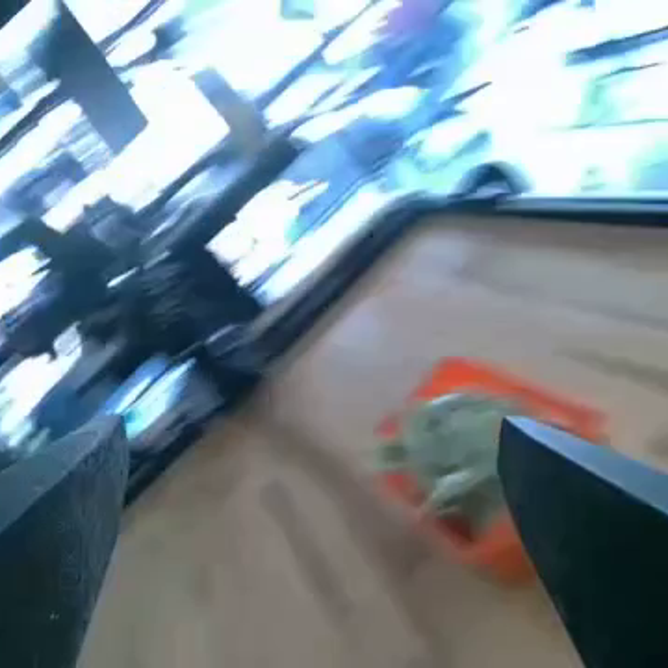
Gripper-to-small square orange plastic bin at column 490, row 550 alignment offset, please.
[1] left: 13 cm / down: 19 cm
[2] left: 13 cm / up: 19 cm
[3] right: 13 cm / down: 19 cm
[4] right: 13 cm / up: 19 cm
[3]

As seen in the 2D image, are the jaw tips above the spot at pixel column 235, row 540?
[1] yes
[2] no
[1]

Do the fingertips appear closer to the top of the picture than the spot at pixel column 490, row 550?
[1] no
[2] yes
[2]

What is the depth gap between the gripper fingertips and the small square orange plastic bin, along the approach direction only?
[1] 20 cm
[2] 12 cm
[1]

